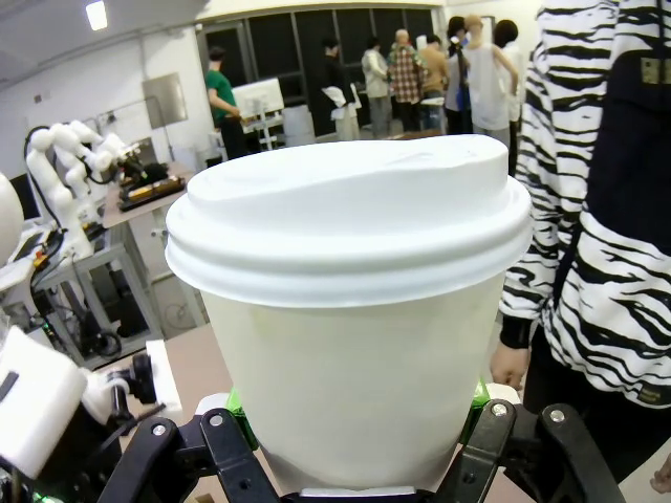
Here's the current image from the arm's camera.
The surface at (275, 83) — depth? 474 centimetres
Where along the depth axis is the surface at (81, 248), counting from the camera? 174 centimetres
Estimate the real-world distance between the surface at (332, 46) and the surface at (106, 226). 357 centimetres
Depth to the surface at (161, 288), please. 280 centimetres
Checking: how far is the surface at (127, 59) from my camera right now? 469 centimetres
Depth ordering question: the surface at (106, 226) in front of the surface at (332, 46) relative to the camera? yes
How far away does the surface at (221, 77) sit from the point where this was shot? 370 centimetres
